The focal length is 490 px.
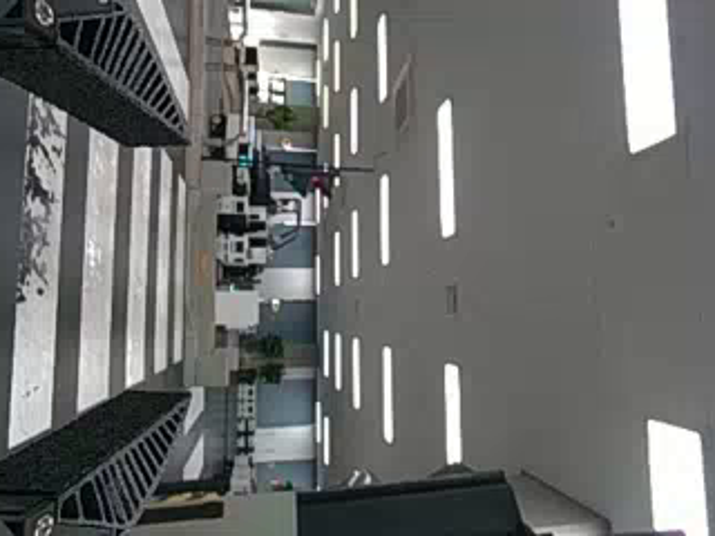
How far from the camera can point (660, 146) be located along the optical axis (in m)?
2.013

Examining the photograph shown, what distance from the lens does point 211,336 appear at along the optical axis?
292.23 inches

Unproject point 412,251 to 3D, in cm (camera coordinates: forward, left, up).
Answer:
(553.8, -62.5, 19.3)

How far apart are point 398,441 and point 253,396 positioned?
6.823m

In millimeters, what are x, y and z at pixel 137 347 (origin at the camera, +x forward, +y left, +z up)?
(4003, 1810, -653)

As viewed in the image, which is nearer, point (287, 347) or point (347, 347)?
point (347, 347)

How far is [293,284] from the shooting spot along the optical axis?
39.238 feet

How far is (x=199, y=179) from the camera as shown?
6521mm

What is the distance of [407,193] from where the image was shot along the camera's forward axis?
5.769 m

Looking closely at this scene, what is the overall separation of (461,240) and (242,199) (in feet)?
19.566

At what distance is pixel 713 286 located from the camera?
176.3 centimetres

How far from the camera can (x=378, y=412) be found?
6961 mm

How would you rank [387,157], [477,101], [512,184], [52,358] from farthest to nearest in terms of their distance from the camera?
[387,157] → [477,101] → [512,184] → [52,358]

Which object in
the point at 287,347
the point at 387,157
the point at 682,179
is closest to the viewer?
the point at 682,179

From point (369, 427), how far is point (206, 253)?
3689 mm

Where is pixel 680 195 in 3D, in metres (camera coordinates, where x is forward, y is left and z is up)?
(1.913, -1.293, 0.292)

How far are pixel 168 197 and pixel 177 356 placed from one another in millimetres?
1896

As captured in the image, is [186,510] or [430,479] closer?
[430,479]

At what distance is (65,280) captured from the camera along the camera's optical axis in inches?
102.34

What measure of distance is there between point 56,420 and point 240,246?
6788 millimetres

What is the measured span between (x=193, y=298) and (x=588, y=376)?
213.21 inches

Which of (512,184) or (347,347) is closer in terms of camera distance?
(512,184)

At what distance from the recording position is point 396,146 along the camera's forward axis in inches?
244.74
